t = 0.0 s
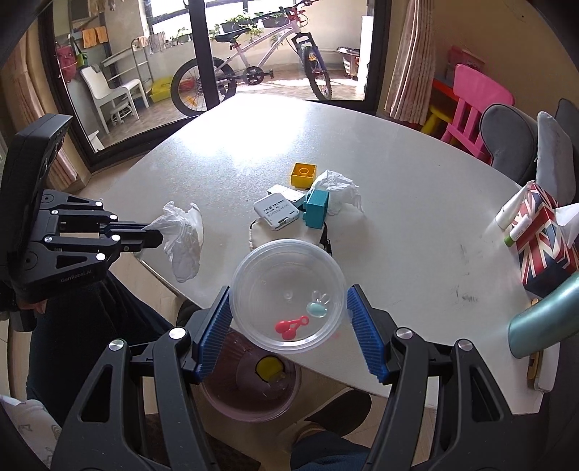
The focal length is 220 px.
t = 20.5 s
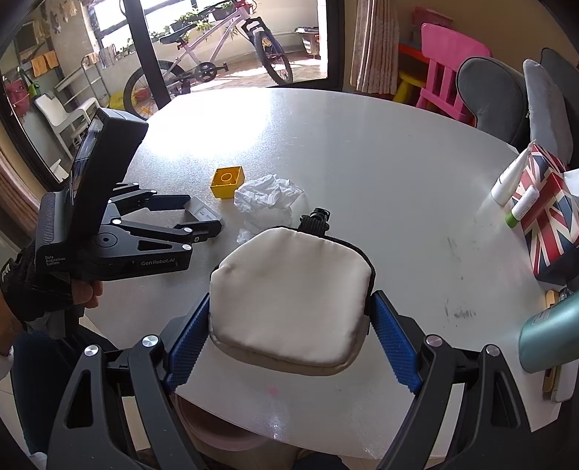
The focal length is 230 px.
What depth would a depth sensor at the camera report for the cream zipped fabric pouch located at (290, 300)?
around 10.5 centimetres

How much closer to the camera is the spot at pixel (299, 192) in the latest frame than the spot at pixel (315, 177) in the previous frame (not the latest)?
6.2 centimetres

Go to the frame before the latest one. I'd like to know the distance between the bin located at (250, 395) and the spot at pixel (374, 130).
around 72.6 centimetres

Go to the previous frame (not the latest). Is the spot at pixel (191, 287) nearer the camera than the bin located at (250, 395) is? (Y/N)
Y

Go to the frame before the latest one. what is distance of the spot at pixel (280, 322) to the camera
around 11.5 centimetres

